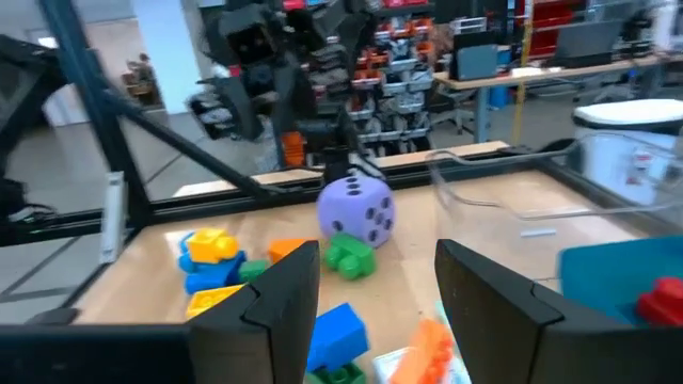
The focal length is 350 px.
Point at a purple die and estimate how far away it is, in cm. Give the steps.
Location: (356, 211)
Endpoints: (318, 200), (394, 217)
Size in pixels = √((394 − 318)² + (217 − 200)²) = 78 px
Physical size ≈ 10.6 cm
Depth = focal length × physical size ÷ size in pixels = 350 × 10.6 ÷ 78 = 47.6 cm
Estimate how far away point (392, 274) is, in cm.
41.2
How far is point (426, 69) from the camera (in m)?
2.104
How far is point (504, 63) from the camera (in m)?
2.130
